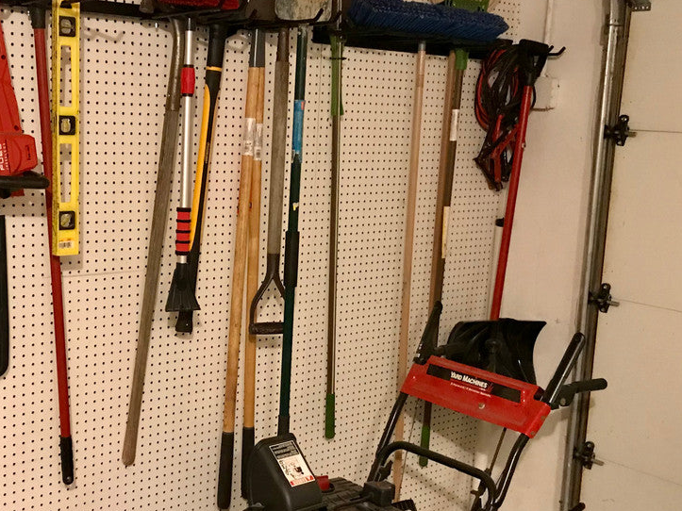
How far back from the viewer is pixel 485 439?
3138 mm

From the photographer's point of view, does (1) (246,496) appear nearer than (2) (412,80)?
Yes

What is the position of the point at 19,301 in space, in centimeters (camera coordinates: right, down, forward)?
(-74, 10, 189)

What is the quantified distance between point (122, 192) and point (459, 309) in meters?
1.38

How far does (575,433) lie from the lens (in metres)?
2.80

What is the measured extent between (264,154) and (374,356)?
78 centimetres

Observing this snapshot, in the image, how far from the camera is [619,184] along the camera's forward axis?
2711 millimetres

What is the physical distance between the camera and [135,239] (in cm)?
207

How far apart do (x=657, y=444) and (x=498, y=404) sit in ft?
1.89

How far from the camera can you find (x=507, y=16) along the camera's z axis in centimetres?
297

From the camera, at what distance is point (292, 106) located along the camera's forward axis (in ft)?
7.67

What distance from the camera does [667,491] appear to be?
104 inches

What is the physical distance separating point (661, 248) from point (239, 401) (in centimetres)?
133

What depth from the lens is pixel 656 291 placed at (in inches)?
104

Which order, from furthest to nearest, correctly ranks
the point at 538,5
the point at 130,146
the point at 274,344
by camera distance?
1. the point at 538,5
2. the point at 274,344
3. the point at 130,146

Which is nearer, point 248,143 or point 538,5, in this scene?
point 248,143

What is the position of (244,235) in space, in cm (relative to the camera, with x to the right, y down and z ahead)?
(-26, -5, 223)

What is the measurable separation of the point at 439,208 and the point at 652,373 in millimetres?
812

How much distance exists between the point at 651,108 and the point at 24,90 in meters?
1.80

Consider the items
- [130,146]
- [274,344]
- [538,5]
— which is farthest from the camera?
[538,5]

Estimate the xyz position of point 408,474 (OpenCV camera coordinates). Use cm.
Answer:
(23, 75, 291)

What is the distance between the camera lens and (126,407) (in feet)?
6.96
